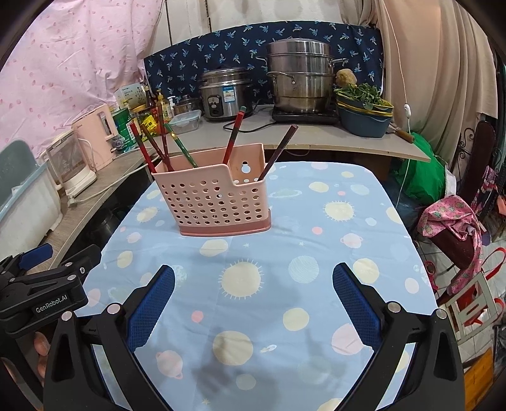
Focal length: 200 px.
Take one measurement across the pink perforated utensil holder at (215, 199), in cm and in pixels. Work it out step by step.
Physical size ≈ 16.0 cm
Opposite edges: (206, 150), (217, 236)
Size in the image = √((217 − 206)² + (236 − 150)²) = 87 px
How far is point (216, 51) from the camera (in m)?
0.82
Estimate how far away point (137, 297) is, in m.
0.07
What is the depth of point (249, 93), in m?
0.83
